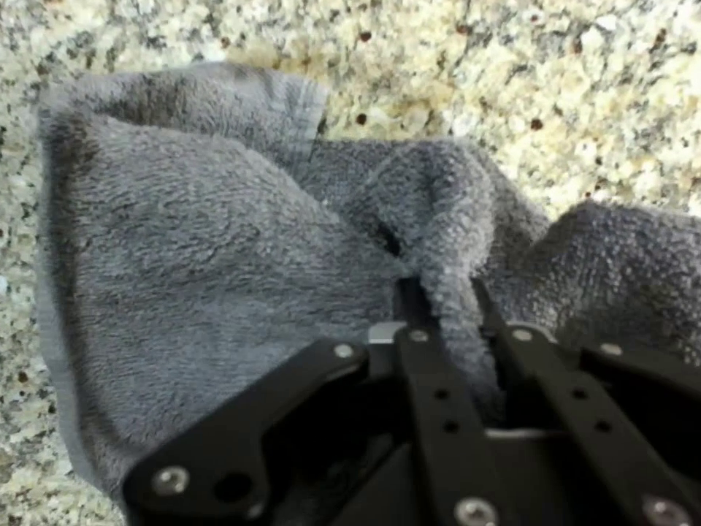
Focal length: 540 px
(1) how far is it the grey terry cloth at <204, 241> to the pale beige speckled stone counter at <613, 109>
Measure in centimeters.
Solution: 18.2 cm or so.
(2) Compared with the pale beige speckled stone counter at <613, 109>, is the grey terry cloth at <204, 241> closer to the camera? (Y/N)
Solution: Y
(3) For this image, determine the depth of point <444, 32>. Measure in centimeters.
Solution: It's 22.8 cm away.
(4) Depth to point <636, 96>, please. Measure in centimeters.
Solution: 23.2 cm or so.
(5) Point <191, 62> — depth? Measure in centimeters.
Solution: It's 23.3 cm away.
(6) how far away is point <301, 486> from the camera in this shot
Measure in centimeters.
Solution: Its depth is about 11.0 cm.
